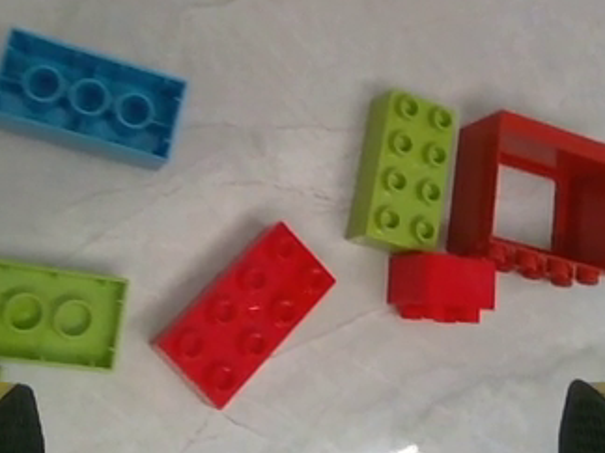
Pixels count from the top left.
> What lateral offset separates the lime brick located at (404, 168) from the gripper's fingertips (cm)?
Approximately 4.4 centimeters right.
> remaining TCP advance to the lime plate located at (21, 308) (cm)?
I'd say 12.7 centimeters.
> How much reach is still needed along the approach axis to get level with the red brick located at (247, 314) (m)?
0.140 meters forward.
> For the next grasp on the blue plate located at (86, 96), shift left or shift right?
Should be left.
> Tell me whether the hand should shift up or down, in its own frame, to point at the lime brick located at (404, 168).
For pointing at the lime brick located at (404, 168), the required vertical shift in gripper coordinates is down.
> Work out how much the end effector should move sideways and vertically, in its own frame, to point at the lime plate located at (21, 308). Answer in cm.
In the end effector's frame, pointing the fingers straight at the lime plate located at (21, 308) calls for a shift of 9.2 centimeters left and 8.3 centimeters down.
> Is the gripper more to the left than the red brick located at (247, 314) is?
No
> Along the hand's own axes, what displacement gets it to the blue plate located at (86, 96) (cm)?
Go 7.5 centimeters left, 2.6 centimeters down and 17.5 centimeters forward.
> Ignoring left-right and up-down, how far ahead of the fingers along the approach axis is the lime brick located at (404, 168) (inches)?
7.7 inches.
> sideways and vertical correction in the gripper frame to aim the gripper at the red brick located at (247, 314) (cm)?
In the gripper's frame, pointing the fingers straight at the red brick located at (247, 314) calls for a shift of 1.7 centimeters left and 9.6 centimeters down.
